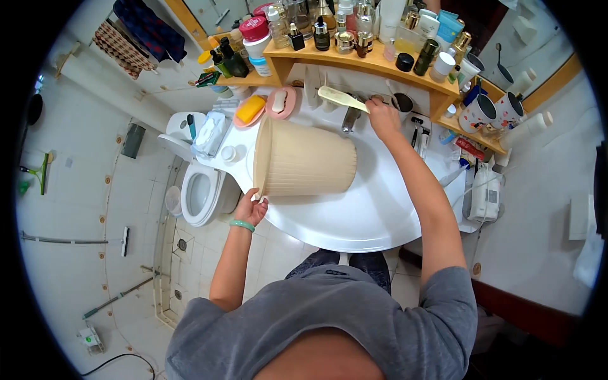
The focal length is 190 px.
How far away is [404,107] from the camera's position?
54.2cm

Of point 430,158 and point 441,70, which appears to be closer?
point 441,70

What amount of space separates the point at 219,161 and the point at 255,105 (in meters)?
0.262

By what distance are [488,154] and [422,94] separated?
33.9 centimetres

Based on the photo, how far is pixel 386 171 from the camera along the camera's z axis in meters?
0.713

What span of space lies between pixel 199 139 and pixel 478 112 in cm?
91.9

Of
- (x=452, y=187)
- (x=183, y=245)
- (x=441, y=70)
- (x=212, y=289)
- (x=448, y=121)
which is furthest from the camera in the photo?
(x=183, y=245)

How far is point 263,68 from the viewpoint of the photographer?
459mm

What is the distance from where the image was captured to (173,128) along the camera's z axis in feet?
2.964

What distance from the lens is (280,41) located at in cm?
34.1

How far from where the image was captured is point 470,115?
13.90 inches

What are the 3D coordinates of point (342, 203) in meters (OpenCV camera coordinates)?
(0.112, 0.052, 0.717)

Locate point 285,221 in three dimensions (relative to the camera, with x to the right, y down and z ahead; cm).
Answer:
(-9.2, 10.7, 64.8)

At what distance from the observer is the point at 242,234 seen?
1.444ft

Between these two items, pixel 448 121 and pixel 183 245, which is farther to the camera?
pixel 183 245

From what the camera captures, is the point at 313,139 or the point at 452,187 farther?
the point at 452,187

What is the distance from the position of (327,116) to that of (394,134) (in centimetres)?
30.7

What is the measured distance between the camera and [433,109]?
449 mm

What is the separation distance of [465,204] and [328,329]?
659 millimetres

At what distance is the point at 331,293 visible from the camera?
27.6cm

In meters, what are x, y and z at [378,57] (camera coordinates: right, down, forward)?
(0.141, -0.285, 0.327)

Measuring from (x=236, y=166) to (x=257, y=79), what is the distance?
326mm

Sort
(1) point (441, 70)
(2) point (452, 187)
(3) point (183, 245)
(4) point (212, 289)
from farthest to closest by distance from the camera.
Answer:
(3) point (183, 245)
(2) point (452, 187)
(4) point (212, 289)
(1) point (441, 70)
